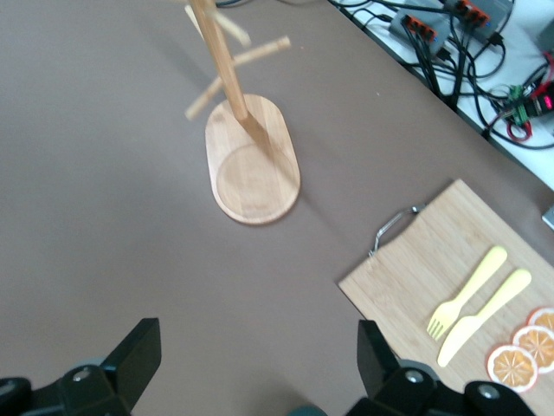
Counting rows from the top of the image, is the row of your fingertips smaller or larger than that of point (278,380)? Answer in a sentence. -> The row number is smaller for the fingertips.
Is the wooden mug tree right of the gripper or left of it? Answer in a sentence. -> To center on the wooden mug tree, the arm must translate left.
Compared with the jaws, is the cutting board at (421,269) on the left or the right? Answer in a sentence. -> From the hand's current position, the cutting board at (421,269) is to the right.
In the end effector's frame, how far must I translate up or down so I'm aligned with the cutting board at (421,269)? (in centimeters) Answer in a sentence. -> The up/down offset of the cutting board at (421,269) from the tool axis, in the gripper's own frame, is 4.4 centimeters down.
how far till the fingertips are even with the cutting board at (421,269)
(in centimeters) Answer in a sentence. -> The cutting board at (421,269) lies ahead of the gripper tips, along the gripper axis, by 30.1 centimeters.
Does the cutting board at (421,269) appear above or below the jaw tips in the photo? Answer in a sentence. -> In the photo, the cutting board at (421,269) is above the jaw tips.
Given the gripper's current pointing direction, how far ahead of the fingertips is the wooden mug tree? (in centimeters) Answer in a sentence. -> The approach depth from the fingertips to the wooden mug tree is about 36.6 centimeters.
